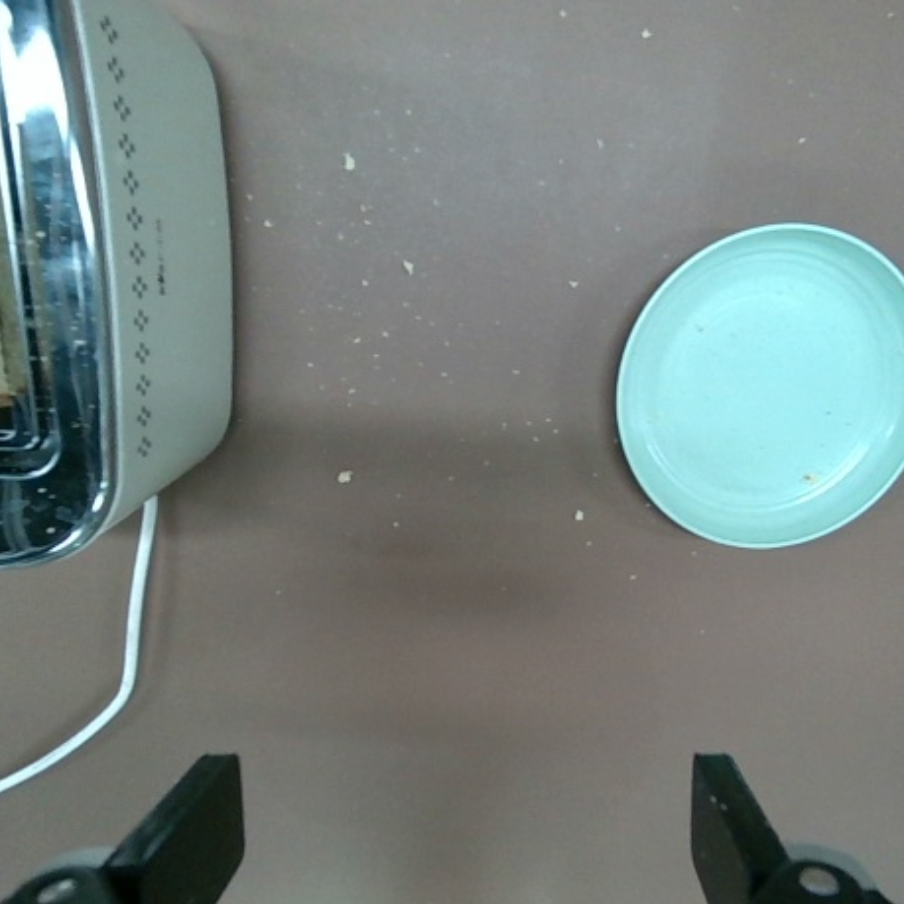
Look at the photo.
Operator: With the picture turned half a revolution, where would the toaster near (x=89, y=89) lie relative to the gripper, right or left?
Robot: right
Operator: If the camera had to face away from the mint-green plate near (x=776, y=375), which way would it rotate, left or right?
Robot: left
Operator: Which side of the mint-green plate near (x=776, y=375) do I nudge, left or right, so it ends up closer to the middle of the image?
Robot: right
